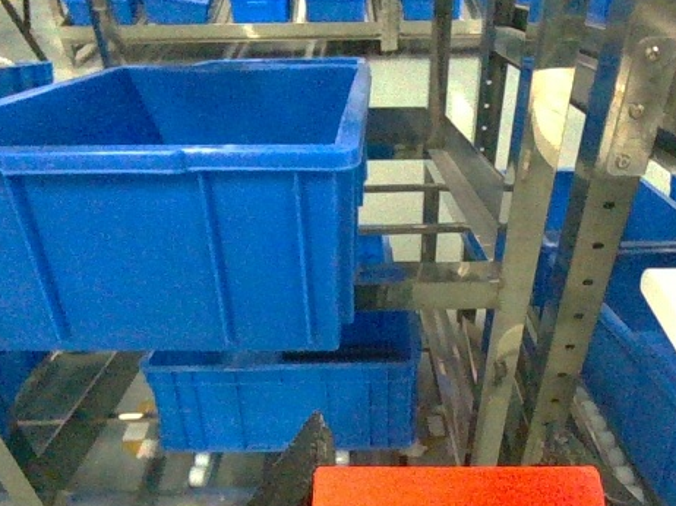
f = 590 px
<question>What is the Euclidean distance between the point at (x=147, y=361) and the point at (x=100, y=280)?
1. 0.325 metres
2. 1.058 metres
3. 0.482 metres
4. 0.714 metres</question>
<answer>3. 0.482 metres</answer>
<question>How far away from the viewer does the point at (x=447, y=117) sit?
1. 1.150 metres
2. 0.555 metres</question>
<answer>1. 1.150 metres</answer>
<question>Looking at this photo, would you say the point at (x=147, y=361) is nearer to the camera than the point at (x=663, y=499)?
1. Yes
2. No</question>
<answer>2. No</answer>
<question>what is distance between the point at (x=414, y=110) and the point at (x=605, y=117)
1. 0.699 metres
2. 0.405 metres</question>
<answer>1. 0.699 metres</answer>
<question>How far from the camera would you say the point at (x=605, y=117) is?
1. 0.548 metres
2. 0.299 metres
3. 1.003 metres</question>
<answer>1. 0.548 metres</answer>
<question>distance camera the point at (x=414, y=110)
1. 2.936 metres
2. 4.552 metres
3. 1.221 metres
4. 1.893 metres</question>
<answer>3. 1.221 metres</answer>
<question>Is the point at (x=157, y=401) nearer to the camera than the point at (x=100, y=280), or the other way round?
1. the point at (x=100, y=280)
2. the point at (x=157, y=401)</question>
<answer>1. the point at (x=100, y=280)</answer>
